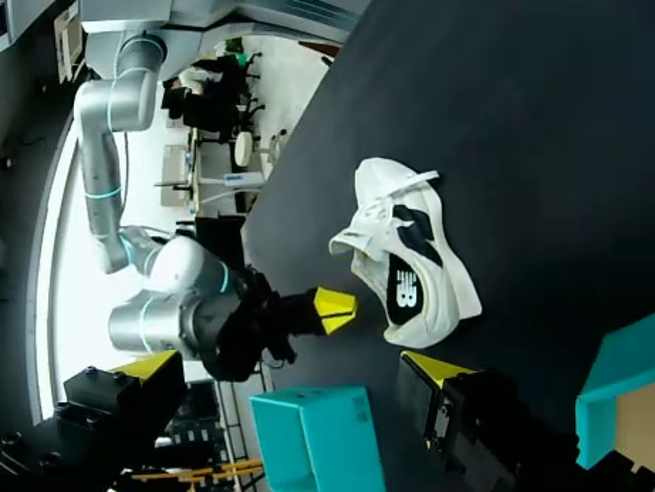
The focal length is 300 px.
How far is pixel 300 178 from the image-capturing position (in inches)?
29.57

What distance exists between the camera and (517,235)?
0.291 meters

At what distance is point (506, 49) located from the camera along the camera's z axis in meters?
0.262

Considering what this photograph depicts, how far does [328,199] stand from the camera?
0.639 metres

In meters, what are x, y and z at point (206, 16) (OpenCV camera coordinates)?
(-0.267, -0.550, 0.516)

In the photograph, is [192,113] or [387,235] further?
[192,113]

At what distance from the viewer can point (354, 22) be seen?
731mm

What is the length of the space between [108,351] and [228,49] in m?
4.844

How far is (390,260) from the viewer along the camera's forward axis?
0.356 metres

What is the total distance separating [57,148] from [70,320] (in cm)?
214.9

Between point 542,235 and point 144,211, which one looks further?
point 144,211

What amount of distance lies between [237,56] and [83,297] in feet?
13.270

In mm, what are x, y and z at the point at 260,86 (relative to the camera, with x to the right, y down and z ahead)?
(-812, -2068, 3414)

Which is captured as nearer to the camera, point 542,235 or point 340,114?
point 542,235

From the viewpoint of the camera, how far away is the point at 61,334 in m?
2.132

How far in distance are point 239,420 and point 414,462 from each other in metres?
3.014

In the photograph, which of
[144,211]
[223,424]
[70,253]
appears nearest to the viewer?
[223,424]

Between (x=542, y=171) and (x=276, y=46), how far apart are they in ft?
11.979

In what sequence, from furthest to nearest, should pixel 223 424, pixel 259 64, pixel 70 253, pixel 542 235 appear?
pixel 259 64, pixel 70 253, pixel 223 424, pixel 542 235

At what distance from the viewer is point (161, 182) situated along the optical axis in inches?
133.99

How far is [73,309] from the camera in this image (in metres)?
2.312

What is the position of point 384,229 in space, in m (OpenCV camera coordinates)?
(0.066, -0.019, 0.344)

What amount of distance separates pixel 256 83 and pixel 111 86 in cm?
370.1
